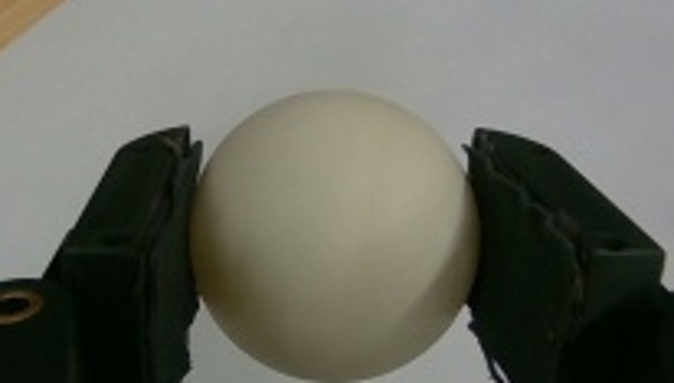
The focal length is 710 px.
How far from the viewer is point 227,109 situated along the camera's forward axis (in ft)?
1.05

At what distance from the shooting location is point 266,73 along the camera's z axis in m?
0.33

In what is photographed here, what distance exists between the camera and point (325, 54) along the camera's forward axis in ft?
1.12

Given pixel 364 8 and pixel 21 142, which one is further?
pixel 364 8

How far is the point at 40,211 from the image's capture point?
28.5 centimetres

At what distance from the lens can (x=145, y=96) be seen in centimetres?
31.9

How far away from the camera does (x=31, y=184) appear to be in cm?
29.0

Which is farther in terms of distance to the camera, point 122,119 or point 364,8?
point 364,8

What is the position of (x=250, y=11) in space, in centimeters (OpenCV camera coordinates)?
(-4.4, -9.0, 35.0)

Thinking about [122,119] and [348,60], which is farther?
[348,60]

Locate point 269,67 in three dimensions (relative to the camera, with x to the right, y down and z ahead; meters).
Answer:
(-0.033, -0.059, 0.334)

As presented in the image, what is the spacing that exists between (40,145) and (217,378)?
12.9cm

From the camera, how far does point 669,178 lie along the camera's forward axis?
32.6 cm

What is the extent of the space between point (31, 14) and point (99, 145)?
0.11m

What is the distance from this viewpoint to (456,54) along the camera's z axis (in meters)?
0.35

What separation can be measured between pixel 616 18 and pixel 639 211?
0.11 metres

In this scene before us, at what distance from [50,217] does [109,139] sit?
0.04m

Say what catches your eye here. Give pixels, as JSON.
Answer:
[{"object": "cream ball", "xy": [332, 234]}]
